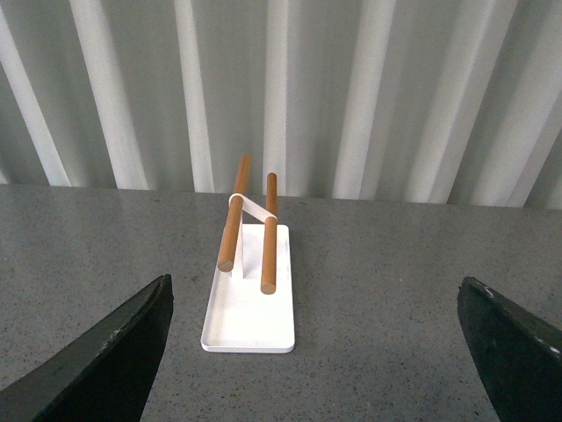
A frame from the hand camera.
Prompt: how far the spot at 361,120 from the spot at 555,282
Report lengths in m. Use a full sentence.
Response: The actual distance between the spot at 361,120 and the spot at 555,282 is close to 0.396 meters.

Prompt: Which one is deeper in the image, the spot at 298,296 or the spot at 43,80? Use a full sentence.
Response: Between the spot at 43,80 and the spot at 298,296, the more distant from the lens is the spot at 43,80.

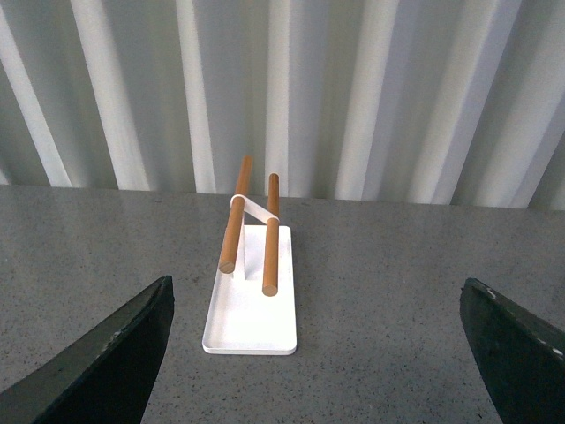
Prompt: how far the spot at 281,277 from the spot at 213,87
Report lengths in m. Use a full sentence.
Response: The actual distance between the spot at 281,277 and the spot at 213,87 is close to 0.341 meters.

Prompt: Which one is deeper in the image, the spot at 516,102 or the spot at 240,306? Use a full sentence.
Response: Between the spot at 240,306 and the spot at 516,102, the more distant from the lens is the spot at 516,102.

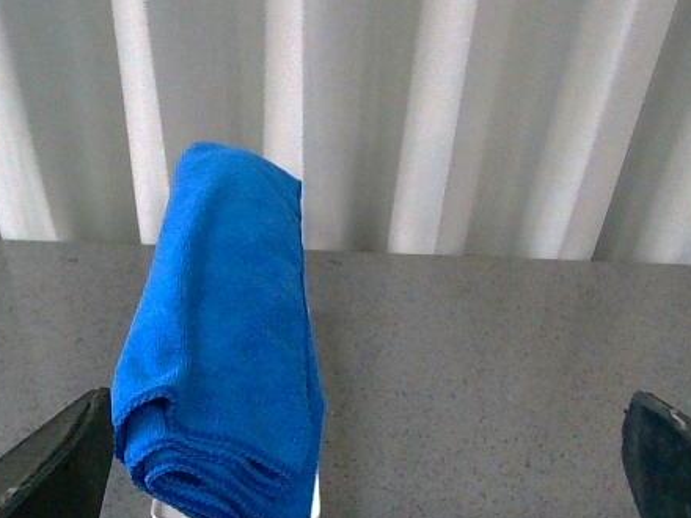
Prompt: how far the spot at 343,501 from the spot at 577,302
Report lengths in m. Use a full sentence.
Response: The actual distance between the spot at 343,501 and the spot at 577,302 is close to 0.365 meters.

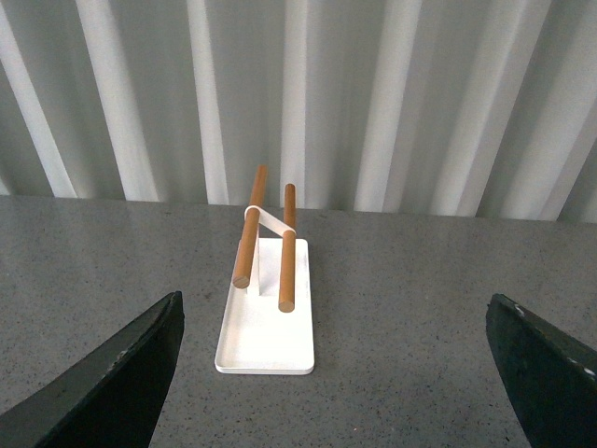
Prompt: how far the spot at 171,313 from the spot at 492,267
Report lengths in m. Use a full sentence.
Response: The actual distance between the spot at 171,313 and the spot at 492,267 is close to 0.597 meters.

